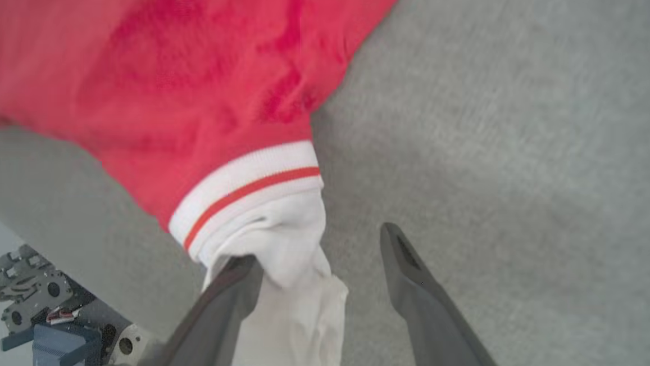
Input: Work out which of the spot at pixel column 30, row 98 and the spot at pixel column 387, row 242 is closer to the camera.
(a) the spot at pixel column 30, row 98 (b) the spot at pixel column 387, row 242
Output: (b)
Input: How far does the spot at pixel column 100, row 147 lie from the point of view of this shot?
(a) 15 centimeters (b) 8 centimeters (c) 5 centimeters (d) 3 centimeters
Output: (a)
Input: Camera-to-spot at pixel column 377, row 12 range?
(a) 37 centimeters (b) 61 centimeters (c) 22 centimeters (d) 14 centimeters
Output: (d)
Input: Find the distance between the spot at pixel column 28, row 88 and the camera.
(a) 8 centimeters (b) 15 centimeters
Output: (b)
Input: Quick one: depth of the spot at pixel column 484, row 185?
(a) 13 centimeters (b) 25 centimeters (c) 7 centimeters
Output: (a)
